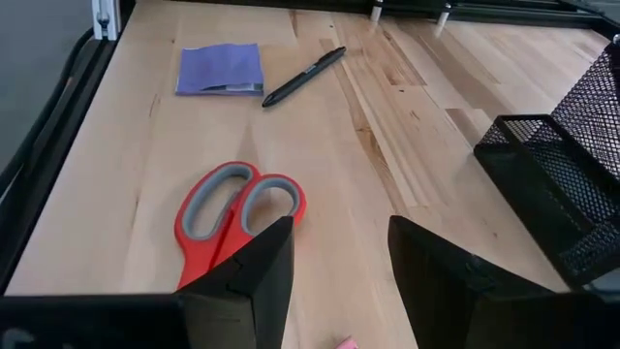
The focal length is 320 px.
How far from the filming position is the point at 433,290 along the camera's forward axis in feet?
0.241

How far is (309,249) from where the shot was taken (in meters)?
0.189

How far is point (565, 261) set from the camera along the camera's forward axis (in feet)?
0.654

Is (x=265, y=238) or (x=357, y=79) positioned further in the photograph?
(x=357, y=79)

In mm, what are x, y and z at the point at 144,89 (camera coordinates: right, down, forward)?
(-147, -73, 267)

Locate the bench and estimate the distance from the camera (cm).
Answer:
[368, 145], 26.0 cm

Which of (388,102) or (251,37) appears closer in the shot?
(388,102)

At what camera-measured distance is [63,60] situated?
279 mm

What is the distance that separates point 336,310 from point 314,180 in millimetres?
91

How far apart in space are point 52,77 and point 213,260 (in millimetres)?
232

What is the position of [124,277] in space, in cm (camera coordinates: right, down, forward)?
(-10.1, 5.4, 16.3)

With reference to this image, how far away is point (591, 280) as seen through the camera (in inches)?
7.43

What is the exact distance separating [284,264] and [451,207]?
18.0 cm

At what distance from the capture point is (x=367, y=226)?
207 mm

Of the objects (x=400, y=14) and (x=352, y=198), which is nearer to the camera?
(x=352, y=198)

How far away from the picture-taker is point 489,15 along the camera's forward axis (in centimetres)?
49.4

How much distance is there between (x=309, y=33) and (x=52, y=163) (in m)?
0.295

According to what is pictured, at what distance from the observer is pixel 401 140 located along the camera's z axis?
0.891 feet
